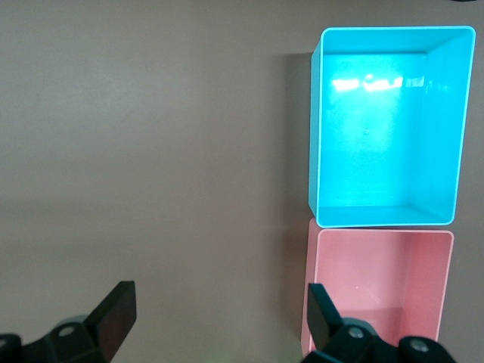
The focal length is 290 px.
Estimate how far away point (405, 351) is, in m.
0.094
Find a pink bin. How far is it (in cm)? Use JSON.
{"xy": [383, 276], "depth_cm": 61.9}
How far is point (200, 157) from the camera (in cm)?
57.3
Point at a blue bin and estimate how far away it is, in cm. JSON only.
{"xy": [390, 86], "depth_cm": 55.3}
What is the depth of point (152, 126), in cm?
56.2
